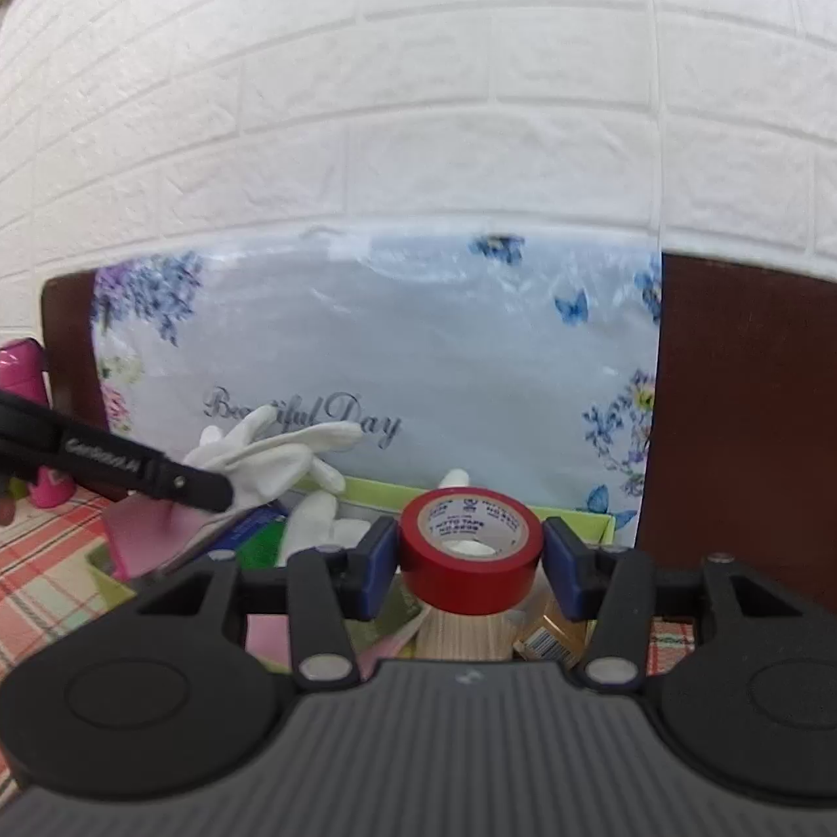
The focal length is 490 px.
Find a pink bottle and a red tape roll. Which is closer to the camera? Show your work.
Pink bottle: pixel (56, 492), depth ≈ 41.4 cm
Red tape roll: pixel (450, 580), depth ≈ 11.2 cm
Depths: 11.2 < 41.4
Answer: red tape roll
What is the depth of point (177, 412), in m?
0.361
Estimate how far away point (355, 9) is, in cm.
25.3
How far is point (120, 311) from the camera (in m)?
0.350
